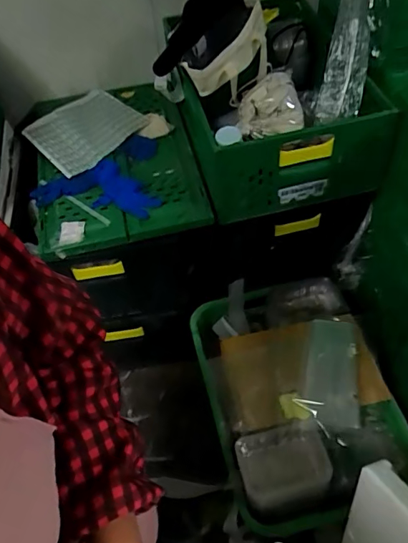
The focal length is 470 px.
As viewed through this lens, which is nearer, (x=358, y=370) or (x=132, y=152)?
(x=358, y=370)

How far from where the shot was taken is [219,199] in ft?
3.064

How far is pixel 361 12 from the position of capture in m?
0.785

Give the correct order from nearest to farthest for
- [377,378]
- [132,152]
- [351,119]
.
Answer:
[351,119] → [377,378] → [132,152]

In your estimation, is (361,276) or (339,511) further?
(361,276)

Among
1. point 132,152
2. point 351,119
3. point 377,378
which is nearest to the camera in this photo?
point 351,119

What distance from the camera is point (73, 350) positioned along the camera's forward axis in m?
0.417

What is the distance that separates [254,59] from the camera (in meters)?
0.859

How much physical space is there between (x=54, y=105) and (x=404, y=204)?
867 mm

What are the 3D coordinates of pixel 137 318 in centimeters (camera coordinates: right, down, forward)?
(-16.1, 11.5, 113.7)

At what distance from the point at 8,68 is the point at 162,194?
1.900ft

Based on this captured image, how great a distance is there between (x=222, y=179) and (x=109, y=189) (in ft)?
0.863

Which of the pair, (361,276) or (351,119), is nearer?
(351,119)

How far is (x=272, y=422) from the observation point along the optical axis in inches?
35.98

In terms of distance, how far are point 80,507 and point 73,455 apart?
40mm

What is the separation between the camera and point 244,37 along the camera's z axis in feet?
2.665

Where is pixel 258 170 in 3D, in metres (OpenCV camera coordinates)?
(0.099, -0.184, 0.855)

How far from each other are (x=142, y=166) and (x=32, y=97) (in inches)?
16.08

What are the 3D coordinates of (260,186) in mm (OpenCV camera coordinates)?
(107, -162, 893)

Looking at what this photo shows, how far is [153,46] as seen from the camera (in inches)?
43.76

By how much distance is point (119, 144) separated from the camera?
1084mm

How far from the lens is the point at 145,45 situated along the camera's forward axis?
112.7cm

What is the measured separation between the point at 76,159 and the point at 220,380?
59.9 centimetres
